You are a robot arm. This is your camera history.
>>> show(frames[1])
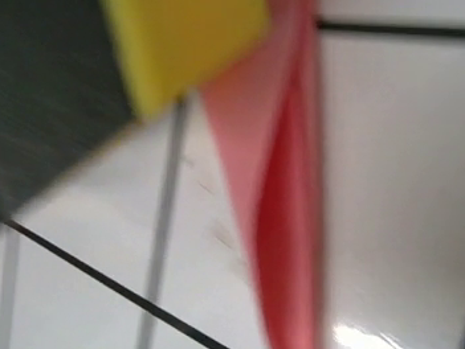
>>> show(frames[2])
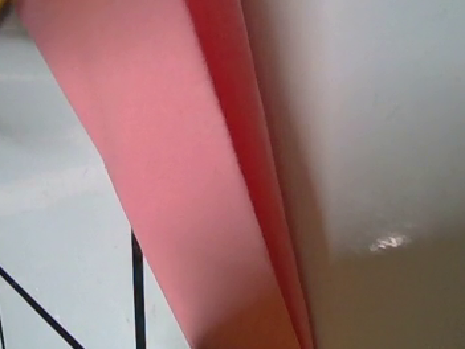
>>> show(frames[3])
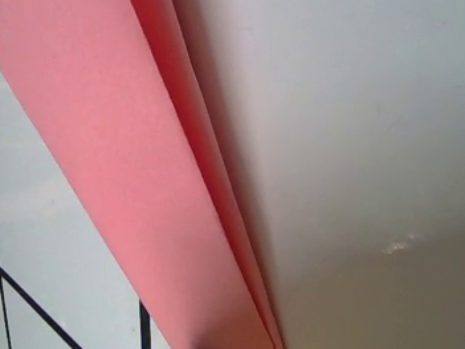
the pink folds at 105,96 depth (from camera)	89 millimeters
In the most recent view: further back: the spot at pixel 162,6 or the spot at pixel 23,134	the spot at pixel 23,134
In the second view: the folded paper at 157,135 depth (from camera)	84 millimeters
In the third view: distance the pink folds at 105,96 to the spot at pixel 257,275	40 millimeters
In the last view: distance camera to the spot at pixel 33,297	165 millimeters
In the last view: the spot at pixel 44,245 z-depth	148 millimeters
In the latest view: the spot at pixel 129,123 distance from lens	88 millimeters
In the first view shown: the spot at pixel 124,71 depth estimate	93 millimeters
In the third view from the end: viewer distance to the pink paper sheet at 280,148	147 millimeters
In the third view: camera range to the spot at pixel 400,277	63 millimeters
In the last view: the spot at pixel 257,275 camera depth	80 millimeters
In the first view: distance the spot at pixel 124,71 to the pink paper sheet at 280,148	64 millimeters
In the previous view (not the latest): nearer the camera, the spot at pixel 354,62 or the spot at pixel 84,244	the spot at pixel 354,62
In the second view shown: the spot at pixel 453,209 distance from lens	58 millimeters
